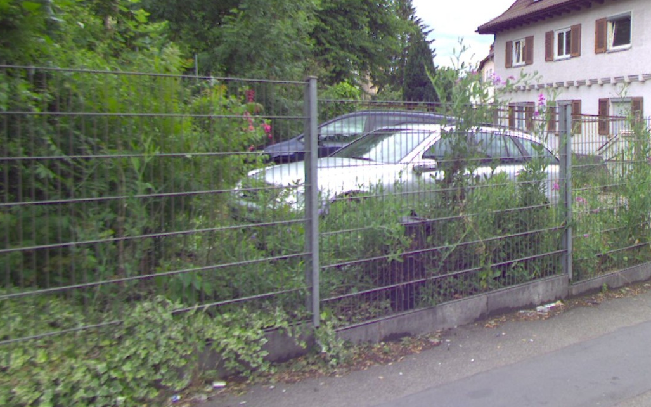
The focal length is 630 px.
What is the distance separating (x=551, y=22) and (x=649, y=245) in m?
21.8

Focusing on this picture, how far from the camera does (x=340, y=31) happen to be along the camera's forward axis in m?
27.5

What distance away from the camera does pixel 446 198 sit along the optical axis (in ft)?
15.4

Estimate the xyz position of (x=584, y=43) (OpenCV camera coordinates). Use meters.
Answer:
(10.07, -5.99, 22.98)

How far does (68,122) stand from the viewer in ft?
16.7

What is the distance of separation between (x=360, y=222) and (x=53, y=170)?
1.88 m

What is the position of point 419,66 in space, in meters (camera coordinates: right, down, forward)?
(5.80, -8.08, 37.91)

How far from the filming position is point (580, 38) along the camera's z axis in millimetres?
23122

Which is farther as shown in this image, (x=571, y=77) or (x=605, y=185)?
(x=571, y=77)

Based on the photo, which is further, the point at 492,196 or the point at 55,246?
the point at 492,196

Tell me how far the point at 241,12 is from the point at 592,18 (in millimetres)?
15430

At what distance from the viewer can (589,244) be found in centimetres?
616

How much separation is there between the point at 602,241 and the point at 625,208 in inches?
15.9

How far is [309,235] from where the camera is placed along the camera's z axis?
18.1 feet

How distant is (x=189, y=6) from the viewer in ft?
42.9

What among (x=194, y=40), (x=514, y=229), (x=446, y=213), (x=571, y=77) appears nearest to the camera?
(x=446, y=213)

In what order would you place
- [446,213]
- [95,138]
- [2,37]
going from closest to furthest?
[2,37]
[95,138]
[446,213]

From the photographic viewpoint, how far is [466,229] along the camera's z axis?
4987 millimetres

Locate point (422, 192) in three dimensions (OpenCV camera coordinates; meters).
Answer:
(0.68, -0.07, 4.32)

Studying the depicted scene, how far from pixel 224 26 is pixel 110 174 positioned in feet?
26.4

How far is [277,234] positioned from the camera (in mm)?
4756

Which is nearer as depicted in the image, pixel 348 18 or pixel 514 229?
pixel 514 229

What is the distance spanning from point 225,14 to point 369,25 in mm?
19561
